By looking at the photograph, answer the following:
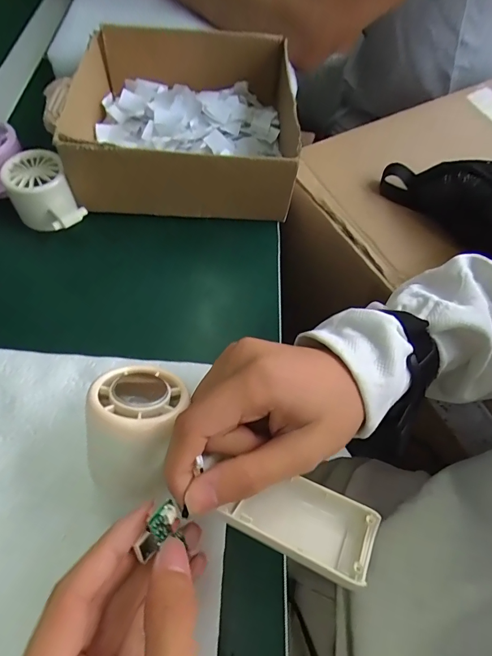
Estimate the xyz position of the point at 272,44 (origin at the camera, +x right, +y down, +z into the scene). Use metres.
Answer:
(0.027, -0.289, 0.399)

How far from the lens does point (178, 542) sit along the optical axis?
18.5 cm

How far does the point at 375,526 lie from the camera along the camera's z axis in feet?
0.637

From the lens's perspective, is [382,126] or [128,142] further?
[382,126]

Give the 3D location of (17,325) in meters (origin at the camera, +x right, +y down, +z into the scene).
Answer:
(-0.215, -0.002, 0.368)

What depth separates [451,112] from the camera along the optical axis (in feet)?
1.737

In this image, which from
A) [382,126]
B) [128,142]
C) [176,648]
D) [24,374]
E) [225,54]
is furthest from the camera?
[382,126]

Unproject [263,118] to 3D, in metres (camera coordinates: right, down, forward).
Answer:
(0.019, -0.226, 0.422)

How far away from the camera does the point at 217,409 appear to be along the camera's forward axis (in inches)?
7.34

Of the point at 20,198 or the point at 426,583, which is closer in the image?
the point at 426,583

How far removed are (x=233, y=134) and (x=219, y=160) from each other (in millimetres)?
114

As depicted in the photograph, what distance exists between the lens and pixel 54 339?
1.238 ft

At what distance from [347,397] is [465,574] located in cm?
17.5

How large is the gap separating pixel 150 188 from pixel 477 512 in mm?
367

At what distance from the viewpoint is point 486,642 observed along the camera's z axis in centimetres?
24.3

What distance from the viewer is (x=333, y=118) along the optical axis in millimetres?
841

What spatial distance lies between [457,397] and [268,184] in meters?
0.231

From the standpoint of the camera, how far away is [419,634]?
27.1 cm

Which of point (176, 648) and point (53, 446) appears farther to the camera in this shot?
point (53, 446)

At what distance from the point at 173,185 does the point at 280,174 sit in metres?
0.094

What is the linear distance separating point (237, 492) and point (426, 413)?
258 millimetres

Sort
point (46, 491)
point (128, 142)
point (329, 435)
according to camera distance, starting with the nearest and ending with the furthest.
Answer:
point (329, 435) → point (46, 491) → point (128, 142)

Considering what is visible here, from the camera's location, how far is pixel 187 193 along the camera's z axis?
13.83 inches
